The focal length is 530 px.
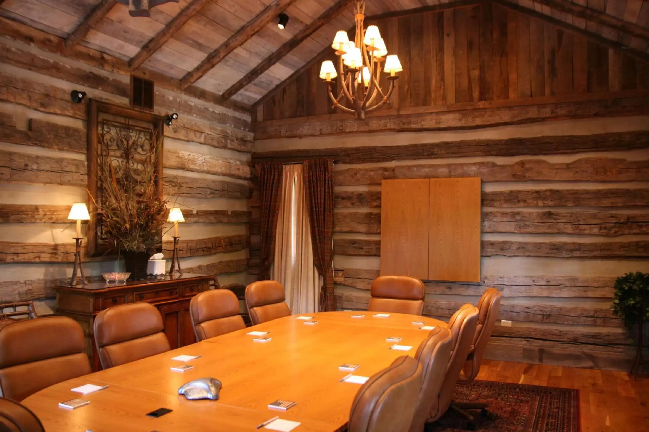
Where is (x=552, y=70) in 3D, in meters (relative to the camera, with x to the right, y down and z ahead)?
(2.53, -1.62, 5.89)

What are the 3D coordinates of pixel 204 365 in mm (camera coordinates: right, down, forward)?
(-598, 749, 2656)

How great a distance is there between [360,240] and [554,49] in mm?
3123

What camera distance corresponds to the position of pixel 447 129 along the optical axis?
6.32 m

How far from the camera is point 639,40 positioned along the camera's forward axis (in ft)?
17.5

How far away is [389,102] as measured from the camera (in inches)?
260

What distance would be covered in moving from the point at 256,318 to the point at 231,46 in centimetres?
317

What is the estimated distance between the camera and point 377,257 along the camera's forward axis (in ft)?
21.9

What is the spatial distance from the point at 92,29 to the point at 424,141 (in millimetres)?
3783

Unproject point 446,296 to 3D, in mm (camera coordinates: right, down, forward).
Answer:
(1447, 951, 6301)

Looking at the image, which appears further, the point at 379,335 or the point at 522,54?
the point at 522,54

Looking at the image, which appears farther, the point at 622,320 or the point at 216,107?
the point at 216,107

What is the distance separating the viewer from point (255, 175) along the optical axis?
7406 millimetres

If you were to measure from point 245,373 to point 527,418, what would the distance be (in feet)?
8.67

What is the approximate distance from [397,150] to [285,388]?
4.67 m

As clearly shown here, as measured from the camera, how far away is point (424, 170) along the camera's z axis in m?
6.41

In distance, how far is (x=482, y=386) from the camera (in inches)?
195

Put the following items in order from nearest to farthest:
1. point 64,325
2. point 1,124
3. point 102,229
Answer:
point 64,325
point 1,124
point 102,229

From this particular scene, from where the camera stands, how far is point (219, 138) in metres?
6.72

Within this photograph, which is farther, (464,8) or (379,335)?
(464,8)

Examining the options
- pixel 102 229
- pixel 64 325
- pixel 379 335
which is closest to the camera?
pixel 64 325

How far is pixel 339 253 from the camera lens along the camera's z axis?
686 cm

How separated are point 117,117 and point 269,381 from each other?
376 cm
